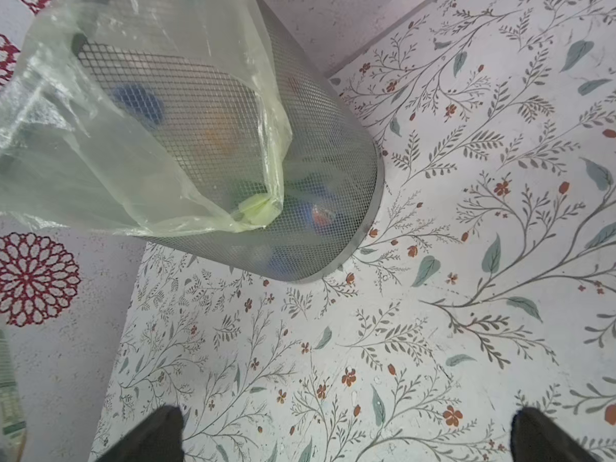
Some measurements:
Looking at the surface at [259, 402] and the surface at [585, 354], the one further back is the surface at [259, 402].
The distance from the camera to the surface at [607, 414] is 18.9 cm.
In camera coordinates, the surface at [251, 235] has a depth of 31.1 cm.
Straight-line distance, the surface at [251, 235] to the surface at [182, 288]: 37.2 cm.
